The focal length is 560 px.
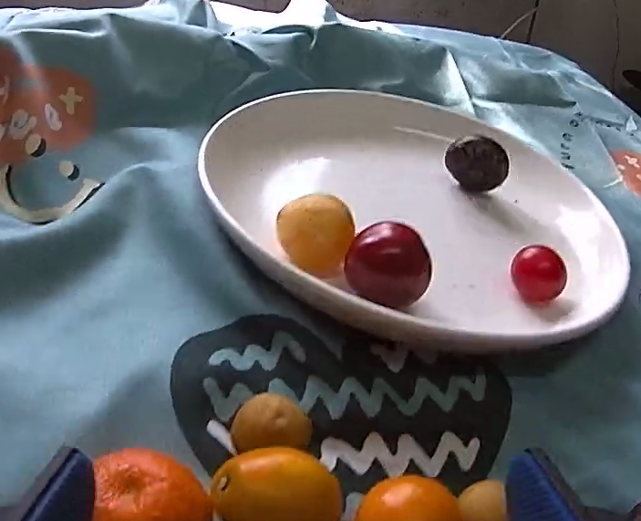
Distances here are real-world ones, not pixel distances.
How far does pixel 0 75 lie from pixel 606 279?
394 millimetres

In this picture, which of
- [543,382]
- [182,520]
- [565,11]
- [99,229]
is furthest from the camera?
[565,11]

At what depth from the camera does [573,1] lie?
114.6cm

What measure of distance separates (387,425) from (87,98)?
0.296 metres

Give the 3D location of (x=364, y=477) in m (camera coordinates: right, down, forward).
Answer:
(0.017, 0.082, 0.202)

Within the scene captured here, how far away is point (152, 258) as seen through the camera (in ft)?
0.894

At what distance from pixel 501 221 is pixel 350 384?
0.612 feet

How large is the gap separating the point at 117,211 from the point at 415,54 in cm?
32.5

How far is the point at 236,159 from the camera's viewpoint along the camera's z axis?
0.327 metres

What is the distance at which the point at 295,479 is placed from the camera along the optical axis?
160 millimetres

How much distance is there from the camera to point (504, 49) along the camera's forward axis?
26.87 inches

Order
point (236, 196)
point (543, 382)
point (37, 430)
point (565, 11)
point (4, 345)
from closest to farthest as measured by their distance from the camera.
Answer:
1. point (37, 430)
2. point (4, 345)
3. point (543, 382)
4. point (236, 196)
5. point (565, 11)

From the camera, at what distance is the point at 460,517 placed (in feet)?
0.543

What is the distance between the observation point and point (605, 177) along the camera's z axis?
1.453ft

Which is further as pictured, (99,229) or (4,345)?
(99,229)

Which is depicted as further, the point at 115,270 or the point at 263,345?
the point at 115,270

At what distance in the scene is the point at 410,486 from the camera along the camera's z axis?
0.168 m

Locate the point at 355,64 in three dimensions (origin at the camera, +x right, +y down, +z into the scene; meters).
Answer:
(0.031, -0.171, 0.468)

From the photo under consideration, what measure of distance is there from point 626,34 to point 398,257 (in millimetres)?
1366

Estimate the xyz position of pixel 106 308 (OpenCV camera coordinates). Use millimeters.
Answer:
(-97, 21, 240)

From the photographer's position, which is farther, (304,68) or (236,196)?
(304,68)

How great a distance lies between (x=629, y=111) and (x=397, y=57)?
0.331 metres

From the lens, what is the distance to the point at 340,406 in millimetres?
213
